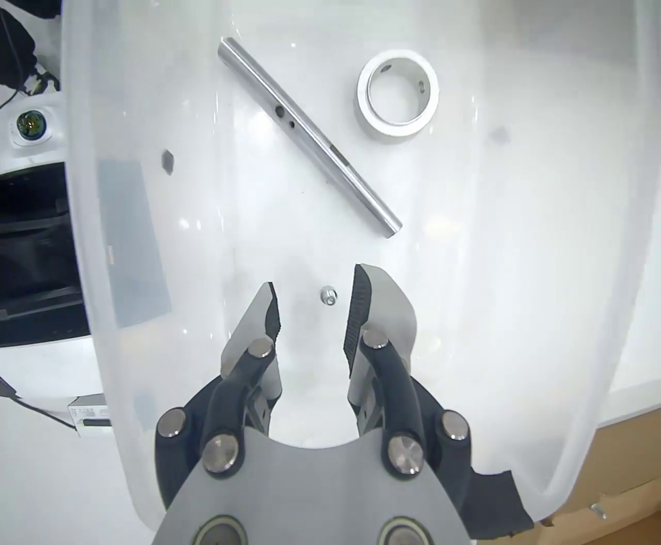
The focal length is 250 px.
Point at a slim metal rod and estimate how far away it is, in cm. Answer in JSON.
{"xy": [279, 105], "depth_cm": 16.0}
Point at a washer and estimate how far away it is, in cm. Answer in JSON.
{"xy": [407, 63], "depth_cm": 15.1}
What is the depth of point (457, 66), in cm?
16.3
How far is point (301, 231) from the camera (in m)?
0.182
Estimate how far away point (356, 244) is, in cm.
18.7
